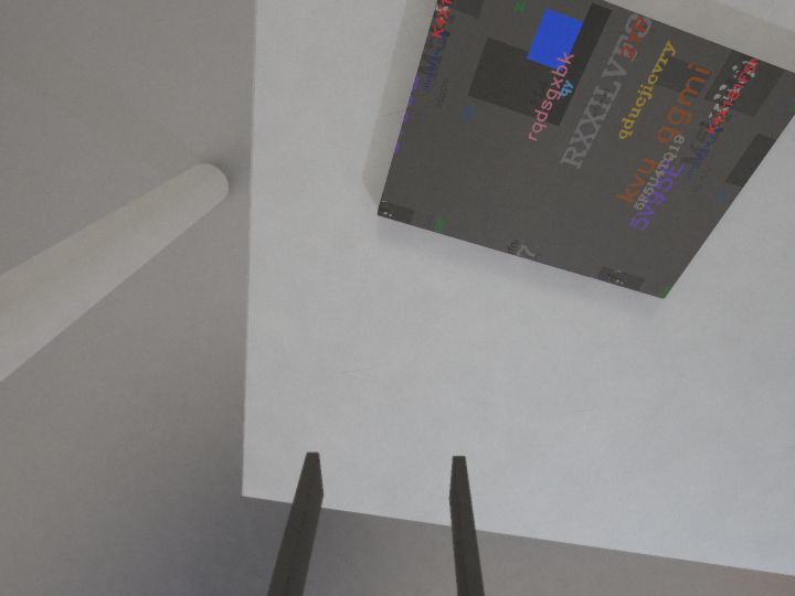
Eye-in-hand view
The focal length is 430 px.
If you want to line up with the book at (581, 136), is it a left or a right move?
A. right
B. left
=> A
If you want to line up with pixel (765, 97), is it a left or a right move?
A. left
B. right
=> B
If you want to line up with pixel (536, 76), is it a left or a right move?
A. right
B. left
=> A
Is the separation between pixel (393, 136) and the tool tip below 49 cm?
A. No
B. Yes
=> B
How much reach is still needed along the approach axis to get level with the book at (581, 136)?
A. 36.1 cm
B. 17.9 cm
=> B
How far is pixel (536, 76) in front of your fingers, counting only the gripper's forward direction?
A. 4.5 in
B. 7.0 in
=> B
